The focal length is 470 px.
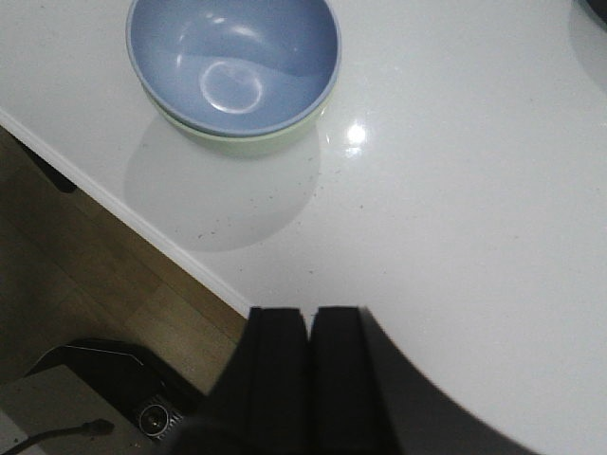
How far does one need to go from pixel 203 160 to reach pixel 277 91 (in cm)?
7.6

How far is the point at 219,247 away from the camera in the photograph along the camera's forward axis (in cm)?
32.0

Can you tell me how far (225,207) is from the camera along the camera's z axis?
1.089 ft

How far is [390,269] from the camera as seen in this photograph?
319 millimetres

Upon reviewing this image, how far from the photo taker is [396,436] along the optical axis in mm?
71

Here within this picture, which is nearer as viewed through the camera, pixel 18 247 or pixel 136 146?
pixel 136 146

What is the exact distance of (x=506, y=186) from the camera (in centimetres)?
34.7

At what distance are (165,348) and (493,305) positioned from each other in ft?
2.774

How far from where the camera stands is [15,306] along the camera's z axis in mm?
1036

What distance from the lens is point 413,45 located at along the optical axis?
396 millimetres

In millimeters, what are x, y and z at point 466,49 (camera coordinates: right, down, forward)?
(139, -140, 396)

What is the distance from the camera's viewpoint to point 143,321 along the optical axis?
1.032 meters

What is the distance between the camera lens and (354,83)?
1.242 feet

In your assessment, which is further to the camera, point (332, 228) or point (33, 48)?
point (33, 48)

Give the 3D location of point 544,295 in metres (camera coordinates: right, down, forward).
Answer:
(0.164, 0.053, 0.316)

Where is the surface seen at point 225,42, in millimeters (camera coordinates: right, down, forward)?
(-56, -131, 353)

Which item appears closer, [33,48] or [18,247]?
[33,48]

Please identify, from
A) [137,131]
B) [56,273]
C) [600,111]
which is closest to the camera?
[137,131]

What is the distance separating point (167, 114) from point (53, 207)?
986mm

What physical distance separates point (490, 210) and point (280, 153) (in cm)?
15.9

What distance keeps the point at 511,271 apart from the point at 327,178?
14.2 cm

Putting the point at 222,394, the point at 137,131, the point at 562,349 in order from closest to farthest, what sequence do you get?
the point at 222,394 < the point at 562,349 < the point at 137,131

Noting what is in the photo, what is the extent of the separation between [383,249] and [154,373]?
0.758 metres
